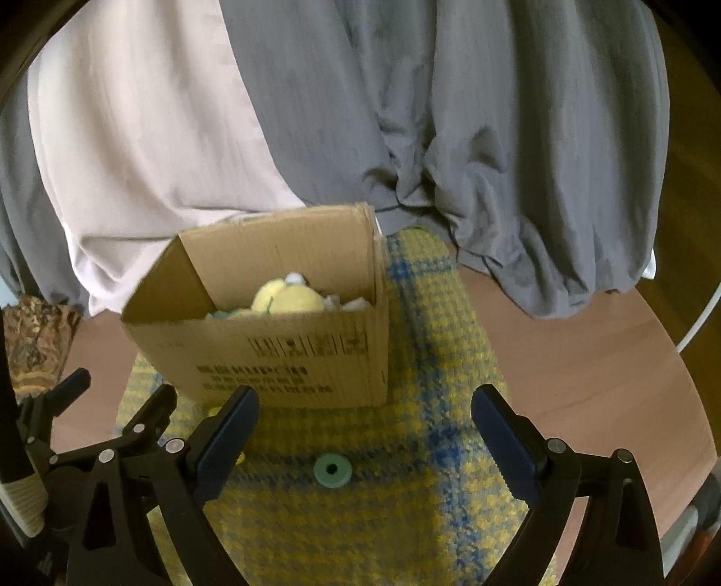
Quick one: depth of the spot at (410, 426)? Answer: 25.8 cm
Quick one: depth of the spot at (507, 433)? Answer: 7.5 cm
Quick one: depth of the spot at (455, 390)? Answer: 28.1 cm
Quick one: depth of the spot at (294, 86)? Answer: 27.3 cm
Quick one: depth of the spot at (261, 423)? Answer: 26.4 cm
Quick one: depth of the spot at (178, 364)? Answer: 20.6 cm
